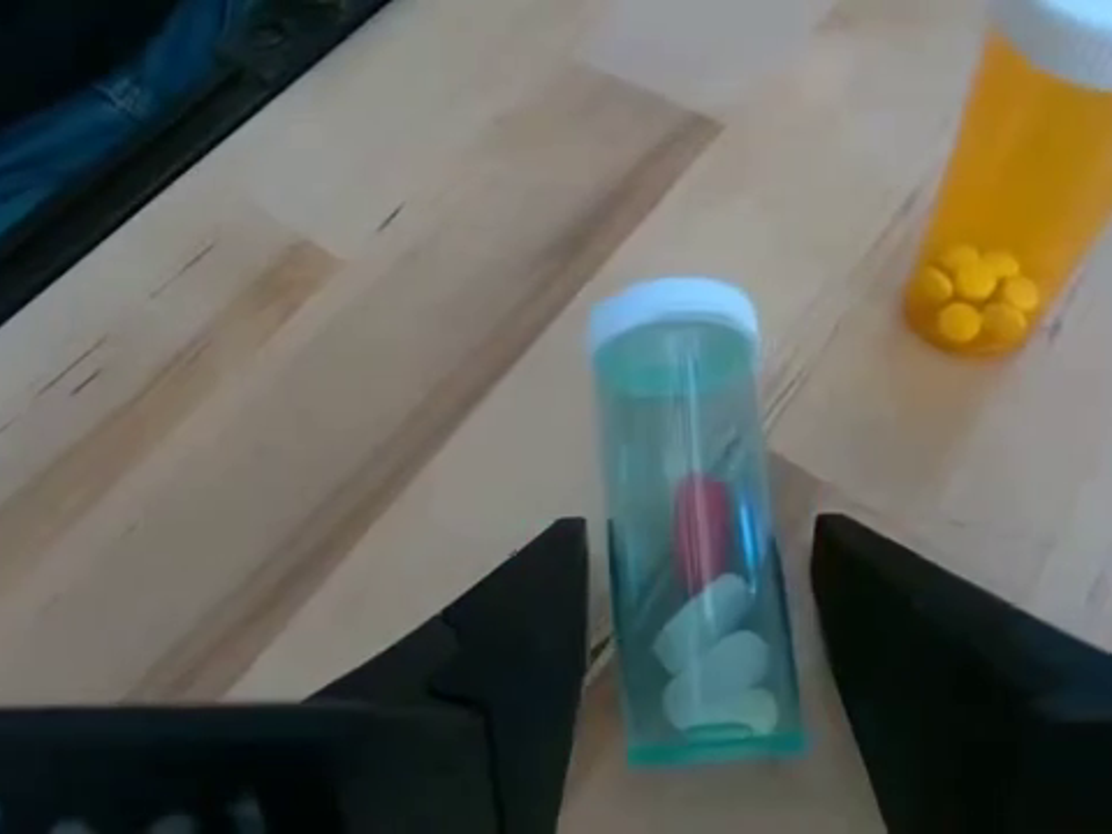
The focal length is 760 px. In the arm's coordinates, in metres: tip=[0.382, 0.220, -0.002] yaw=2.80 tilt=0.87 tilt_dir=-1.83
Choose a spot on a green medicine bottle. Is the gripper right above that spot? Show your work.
Green medicine bottle: at (693, 557)
Spot straight below the gripper: (716, 547)
Error right in the image ≈ -0.003 m
Error up in the image ≈ -0.006 m
Image right, in the arm's axes = (cos(yaw), sin(yaw)) = (cos(2.80), sin(2.80)) = (-0.942, 0.335)
Image up, in the arm's axes = (-sin(yaw), cos(yaw)) = (-0.335, -0.942)
Move = error right · image right + error up · image up = -0.003 · (-0.942, 0.335) + (-0.006) · (-0.335, -0.942) = (0.005, 0.005) m
Goal = tip + move = (0.382, 0.220) + (0.005, 0.005) = (0.387, 0.225) m
Distance to move = √(0.005² + 0.005²) = 0.007 m
Lined up (within 0.02 m)? 0.007 < 0.02, so yes
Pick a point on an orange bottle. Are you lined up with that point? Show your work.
Orange bottle: at (1045, 172)
Spot straight below the gripper: (716, 547)
Error right in the image ≈ 0.042 m
Error up in the image ≈ 0.032 m
Image right, in the arm's axes = (cos(yaw), sin(yaw)) = (cos(2.80), sin(2.80)) = (-0.942, 0.335)
Image up, in the arm's axes = (-sin(yaw), cos(yaw)) = (-0.335, -0.942)
Move = error right · image right + error up · image up = 0.042 · (-0.942, 0.335) + 0.032 · (-0.335, -0.942) = (-0.050, -0.016) m
Goal = tip + move = (0.382, 0.220) + (-0.050, -0.016) = (0.332, 0.204) m
Distance to move = √((-0.050)² + (-0.016)²) = 0.052 m
Lined up (within 0.02 m)? 0.052 ≥ 0.02, so no
